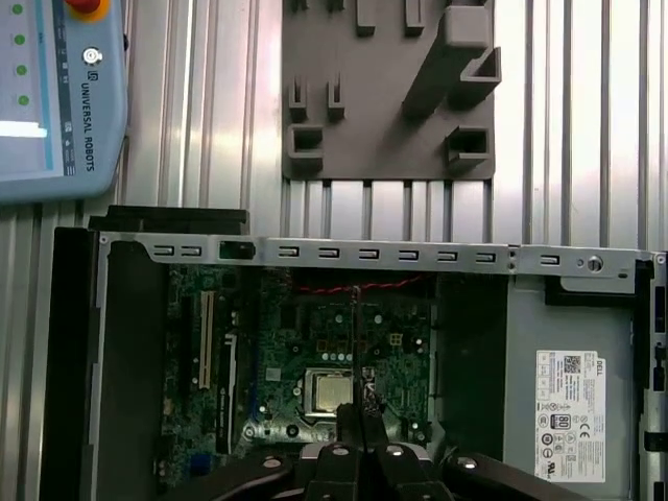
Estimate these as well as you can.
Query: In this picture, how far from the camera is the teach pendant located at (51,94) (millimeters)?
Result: 364
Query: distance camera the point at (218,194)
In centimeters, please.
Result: 39.6
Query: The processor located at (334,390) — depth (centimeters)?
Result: 37.4
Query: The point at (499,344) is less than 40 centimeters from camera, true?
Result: yes
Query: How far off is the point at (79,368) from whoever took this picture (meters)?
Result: 0.222
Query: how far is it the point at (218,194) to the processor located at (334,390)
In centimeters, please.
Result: 21.4
